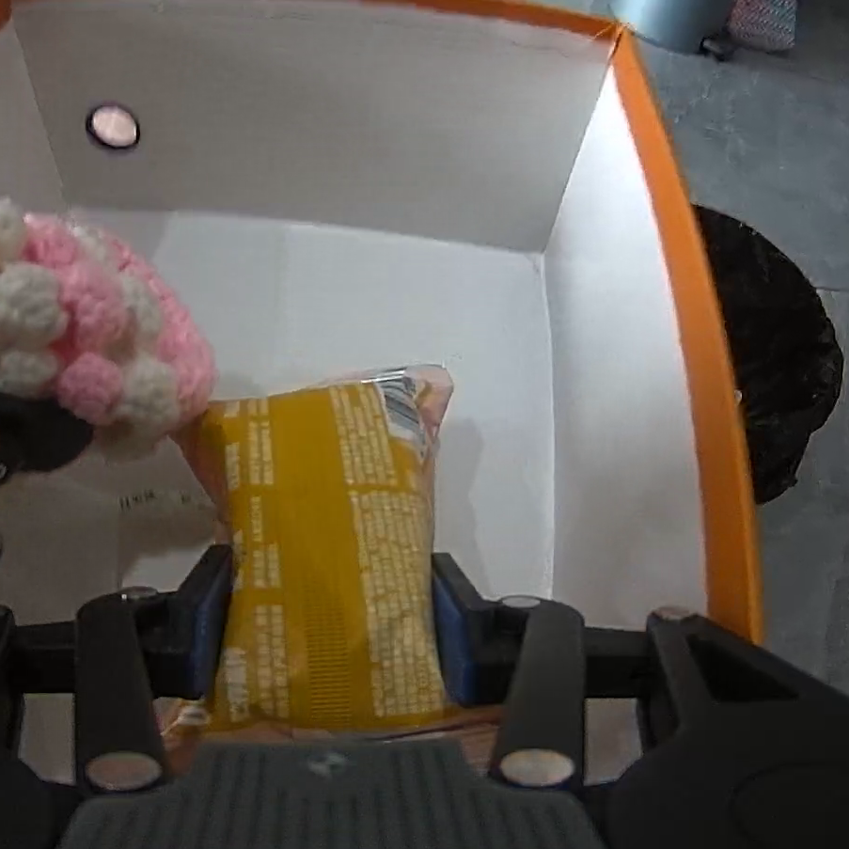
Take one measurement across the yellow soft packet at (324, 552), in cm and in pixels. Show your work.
Physical size: about 3.6 cm
Edge pixels: (234, 556), (432, 548)
Size in the image = sqrt((432 - 234)^2 + (556 - 548)^2) = 198 px
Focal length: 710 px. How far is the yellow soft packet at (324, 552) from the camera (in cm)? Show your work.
Distance = focal length * physical size / size in the image = 710 * 3.6 / 198 = 12.9 cm
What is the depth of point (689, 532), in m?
0.126
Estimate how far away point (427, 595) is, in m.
0.120
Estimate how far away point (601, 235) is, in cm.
20.3
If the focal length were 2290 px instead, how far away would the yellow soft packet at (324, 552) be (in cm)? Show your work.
Distance = focal length * physical size / size in the image = 2290 * 3.6 / 198 = 41.6 cm
